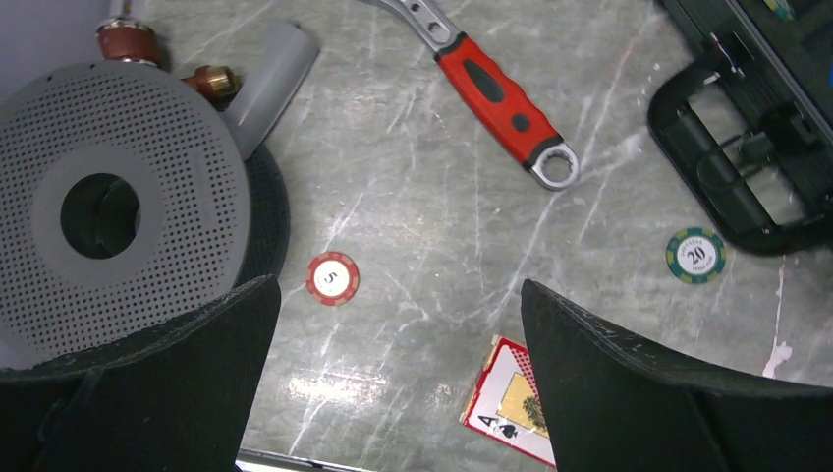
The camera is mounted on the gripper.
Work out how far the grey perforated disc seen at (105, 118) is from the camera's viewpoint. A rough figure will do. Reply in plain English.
It's about 0.27 metres away.

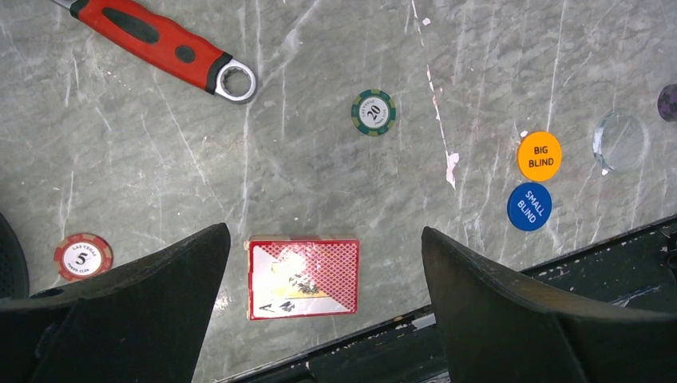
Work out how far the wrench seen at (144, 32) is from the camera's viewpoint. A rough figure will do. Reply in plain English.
It's about 0.25 metres away.

